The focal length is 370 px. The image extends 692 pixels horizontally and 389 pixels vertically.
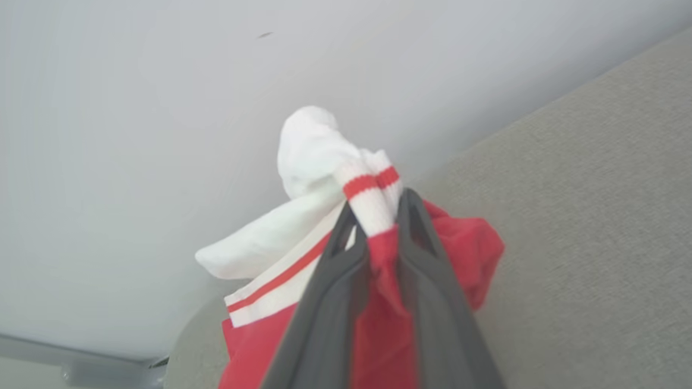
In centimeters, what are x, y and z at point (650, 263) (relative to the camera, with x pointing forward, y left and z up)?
(24.5, -22.3, -5.2)

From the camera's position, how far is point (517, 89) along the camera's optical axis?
50.0 cm

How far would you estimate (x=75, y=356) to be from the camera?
717 mm

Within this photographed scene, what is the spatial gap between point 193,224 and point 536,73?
0.530m

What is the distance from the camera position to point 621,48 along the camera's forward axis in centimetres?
48.5

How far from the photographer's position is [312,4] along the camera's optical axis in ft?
1.185

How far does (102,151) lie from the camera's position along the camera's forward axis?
434mm

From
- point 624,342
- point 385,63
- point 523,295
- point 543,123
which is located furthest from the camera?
point 385,63

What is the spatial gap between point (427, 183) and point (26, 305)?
625 millimetres

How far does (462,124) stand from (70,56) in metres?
0.453

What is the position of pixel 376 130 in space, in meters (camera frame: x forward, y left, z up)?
(0.500, -0.041, 0.087)

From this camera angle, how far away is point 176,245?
0.578m

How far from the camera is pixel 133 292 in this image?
639 mm

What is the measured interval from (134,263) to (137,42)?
1.159ft

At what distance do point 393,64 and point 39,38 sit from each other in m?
0.333

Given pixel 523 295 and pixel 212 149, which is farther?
pixel 212 149

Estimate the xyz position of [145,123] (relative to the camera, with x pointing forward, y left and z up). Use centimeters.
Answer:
(42.1, 21.4, 7.6)

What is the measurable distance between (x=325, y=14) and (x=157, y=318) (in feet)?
2.028

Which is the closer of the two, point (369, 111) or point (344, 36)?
point (344, 36)

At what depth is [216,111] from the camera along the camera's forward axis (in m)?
0.428

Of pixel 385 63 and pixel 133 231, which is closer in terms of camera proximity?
pixel 385 63

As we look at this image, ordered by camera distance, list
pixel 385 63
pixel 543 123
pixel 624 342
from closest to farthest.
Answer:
pixel 624 342, pixel 543 123, pixel 385 63

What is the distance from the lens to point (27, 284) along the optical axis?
0.569 metres
